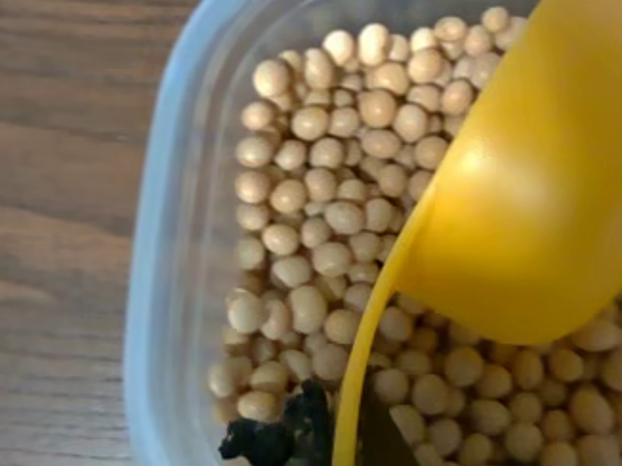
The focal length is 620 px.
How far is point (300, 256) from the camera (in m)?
0.11
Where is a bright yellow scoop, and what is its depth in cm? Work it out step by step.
Pixel: (594, 130)
Endpoints: (430, 185), (610, 300)
Span in the image = sqrt((610 - 430)^2 + (300 - 185)^2) = 214 px
Real span: about 3.2 cm
Distance = focal length * real span / span in the image = 620 * 3.2 / 214 = 9.3 cm
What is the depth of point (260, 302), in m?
0.11
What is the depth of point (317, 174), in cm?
11.3
